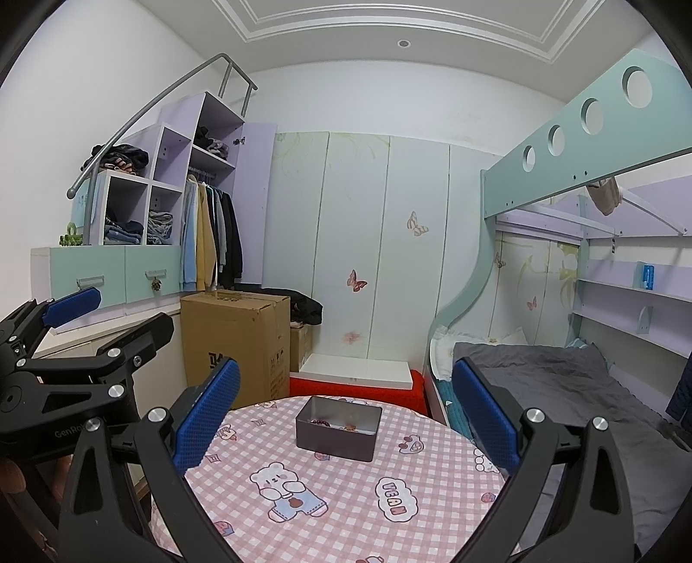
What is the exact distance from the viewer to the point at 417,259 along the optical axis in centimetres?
157.5

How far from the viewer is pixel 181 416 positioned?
0.223 ft

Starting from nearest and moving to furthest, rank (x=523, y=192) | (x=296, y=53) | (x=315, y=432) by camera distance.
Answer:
(x=315, y=432) → (x=523, y=192) → (x=296, y=53)

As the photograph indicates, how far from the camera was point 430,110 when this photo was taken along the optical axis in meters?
1.487

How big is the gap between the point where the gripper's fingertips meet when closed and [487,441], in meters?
0.077

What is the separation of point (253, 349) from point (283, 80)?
6.264 ft

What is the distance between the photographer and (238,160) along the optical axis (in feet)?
5.094

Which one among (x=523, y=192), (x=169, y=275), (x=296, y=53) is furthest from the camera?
(x=296, y=53)

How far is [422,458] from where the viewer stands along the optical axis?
0.397m

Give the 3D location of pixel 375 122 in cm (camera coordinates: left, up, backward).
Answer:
(-19.5, 104.9, -154.4)

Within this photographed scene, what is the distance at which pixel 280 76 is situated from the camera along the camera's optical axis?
1590 millimetres

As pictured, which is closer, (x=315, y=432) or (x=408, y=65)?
(x=315, y=432)

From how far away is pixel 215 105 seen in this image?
3.987ft

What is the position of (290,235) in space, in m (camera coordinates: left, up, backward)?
(0.350, 0.294, -1.663)

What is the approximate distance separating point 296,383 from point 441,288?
3.338 ft

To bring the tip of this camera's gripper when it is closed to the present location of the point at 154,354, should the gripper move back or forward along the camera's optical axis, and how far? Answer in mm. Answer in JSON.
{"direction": "back", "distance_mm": 23}

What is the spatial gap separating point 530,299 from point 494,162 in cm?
94.0

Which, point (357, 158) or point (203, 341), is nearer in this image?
point (203, 341)

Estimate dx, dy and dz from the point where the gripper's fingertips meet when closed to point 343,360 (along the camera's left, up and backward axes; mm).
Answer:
(16, -455, -1501)

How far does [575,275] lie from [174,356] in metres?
2.490

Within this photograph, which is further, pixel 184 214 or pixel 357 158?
pixel 357 158

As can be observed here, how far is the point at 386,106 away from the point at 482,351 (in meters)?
1.646

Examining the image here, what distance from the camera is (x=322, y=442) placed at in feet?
1.329

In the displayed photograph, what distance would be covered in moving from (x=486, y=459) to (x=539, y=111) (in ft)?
7.576

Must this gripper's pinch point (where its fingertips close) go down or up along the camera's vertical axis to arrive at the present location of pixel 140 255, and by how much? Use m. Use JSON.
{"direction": "up", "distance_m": 0.147}

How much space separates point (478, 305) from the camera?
1535 mm

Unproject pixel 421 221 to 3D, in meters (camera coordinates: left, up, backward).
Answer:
(-0.455, 0.361, -1.550)
